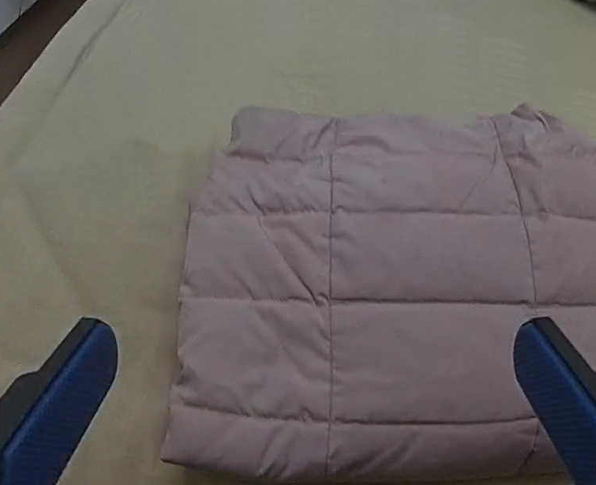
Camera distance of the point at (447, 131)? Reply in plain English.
The depth is 16.4 inches.
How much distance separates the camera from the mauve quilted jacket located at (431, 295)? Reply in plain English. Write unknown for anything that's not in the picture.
It's about 12.9 inches away.
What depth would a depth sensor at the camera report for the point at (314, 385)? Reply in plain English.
12.1 inches.
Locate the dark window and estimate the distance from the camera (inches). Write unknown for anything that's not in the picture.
unknown
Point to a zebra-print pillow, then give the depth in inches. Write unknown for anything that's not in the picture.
unknown
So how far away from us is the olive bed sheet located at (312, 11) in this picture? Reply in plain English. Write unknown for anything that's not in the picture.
29.7 inches or so.
